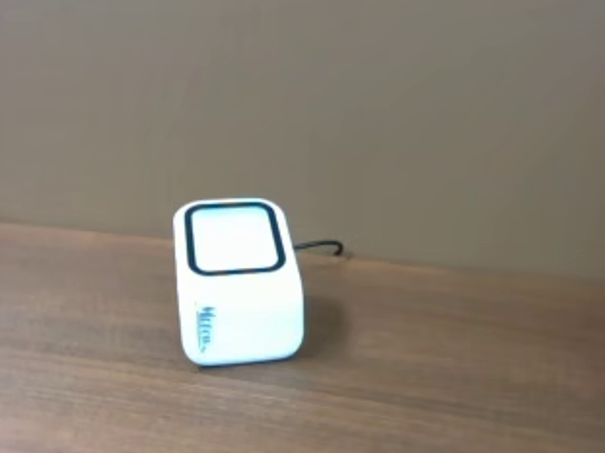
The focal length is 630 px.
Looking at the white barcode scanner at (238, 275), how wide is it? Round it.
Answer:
9 cm
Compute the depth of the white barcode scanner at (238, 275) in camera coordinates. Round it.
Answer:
46 cm
